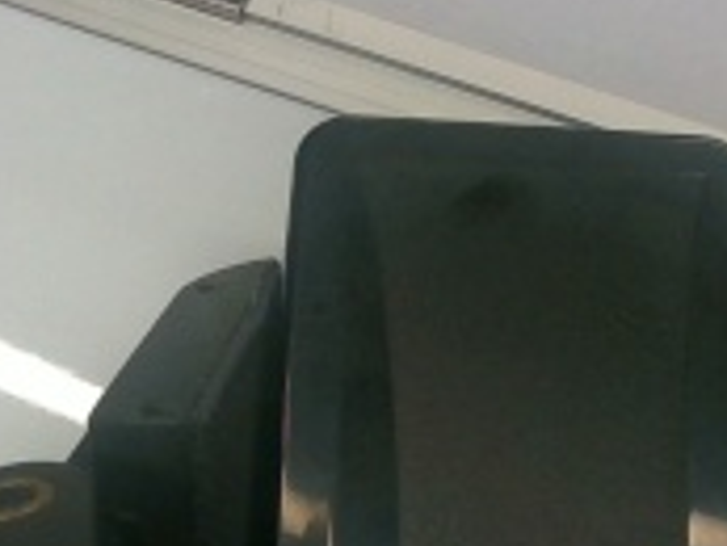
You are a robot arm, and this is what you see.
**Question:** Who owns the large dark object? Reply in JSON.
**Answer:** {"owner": null, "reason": "can't tell from the photo"}

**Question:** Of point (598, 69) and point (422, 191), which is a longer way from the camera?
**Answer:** point (598, 69)

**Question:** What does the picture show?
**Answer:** A blurry close-up of dark, blocky objects in front of a pale, smooth surface with a light-coloured strip running diagonally across the top.

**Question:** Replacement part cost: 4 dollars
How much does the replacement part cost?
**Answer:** 4 dollars

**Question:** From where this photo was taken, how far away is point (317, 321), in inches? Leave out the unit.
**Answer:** 3.4

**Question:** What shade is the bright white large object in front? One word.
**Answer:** Dark

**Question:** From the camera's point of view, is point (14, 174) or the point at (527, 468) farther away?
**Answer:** point (14, 174)

